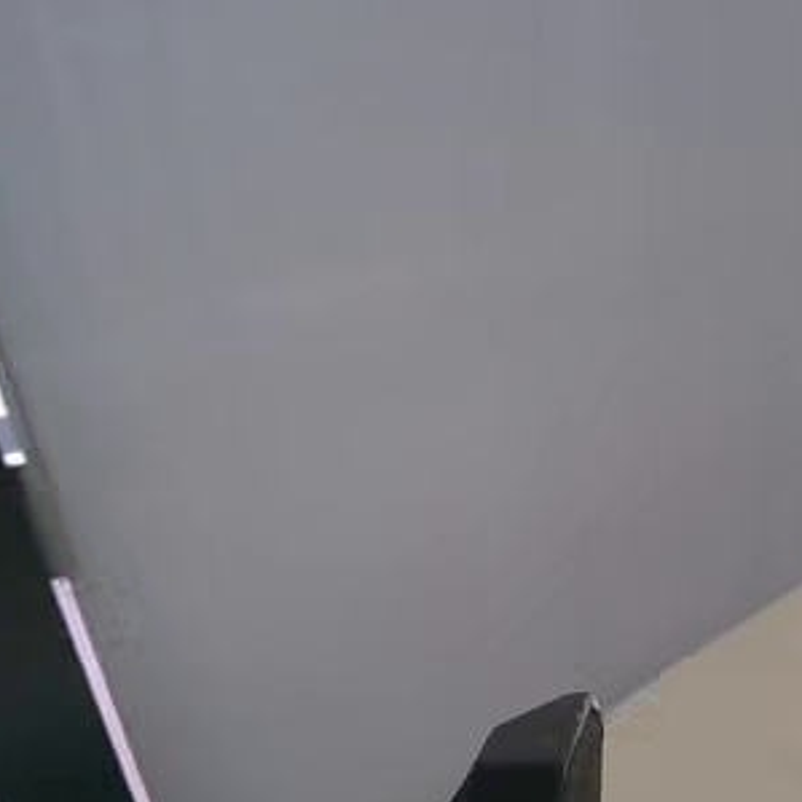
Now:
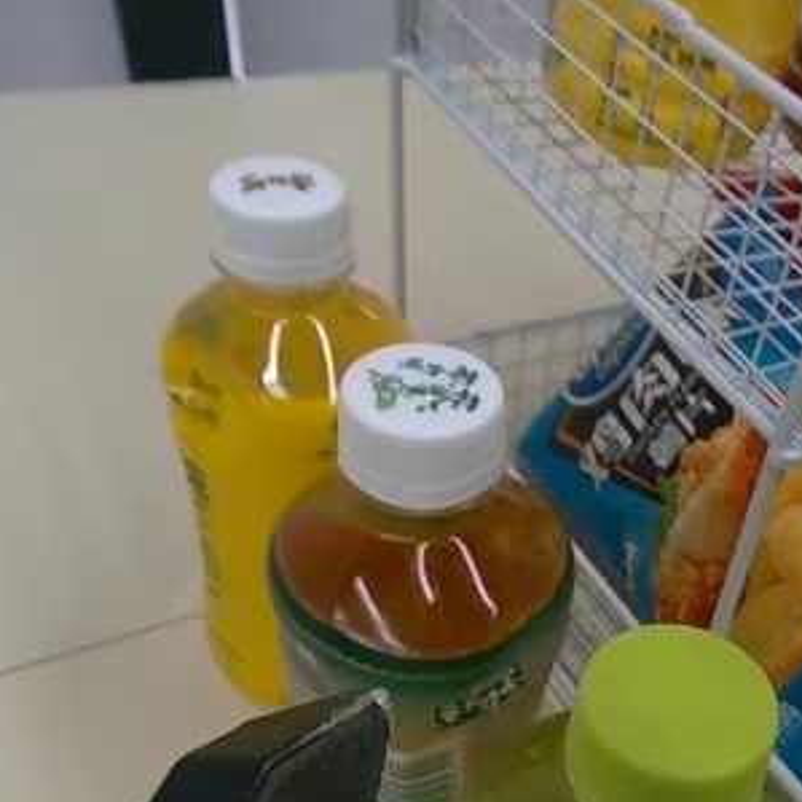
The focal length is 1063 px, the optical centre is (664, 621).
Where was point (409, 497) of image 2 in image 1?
out of view
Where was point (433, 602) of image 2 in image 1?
out of view
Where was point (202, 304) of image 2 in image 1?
out of view
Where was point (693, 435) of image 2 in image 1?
out of view
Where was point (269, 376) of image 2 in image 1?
out of view
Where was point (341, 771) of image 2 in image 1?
on the gripper
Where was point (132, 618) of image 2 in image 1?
out of view
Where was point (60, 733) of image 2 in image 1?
out of view
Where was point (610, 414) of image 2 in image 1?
out of view
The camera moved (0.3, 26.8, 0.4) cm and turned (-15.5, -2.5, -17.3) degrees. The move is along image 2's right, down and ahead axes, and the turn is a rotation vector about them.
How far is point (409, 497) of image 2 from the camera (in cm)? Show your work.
Match in image 1: out of view, so can't triangulate
Depth by eye ~ 19.1 cm
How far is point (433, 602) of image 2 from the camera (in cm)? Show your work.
Match in image 1: out of view, so can't triangulate
Depth by eye ~ 20.2 cm
